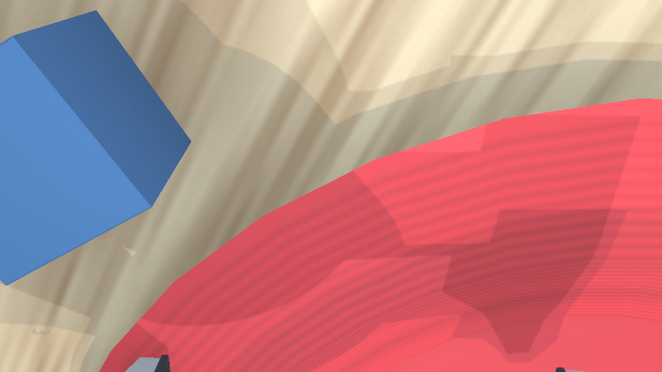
In camera coordinates, the spot at (262, 33) has a depth of 9.0 cm.
The spot at (524, 21) lies at roughly 9.0 cm from the camera.
The camera sees the cube at (71, 143) at a depth of 6.8 cm.
Between the spot at (222, 5) and the spot at (81, 270), the lens is nearest to the spot at (222, 5).
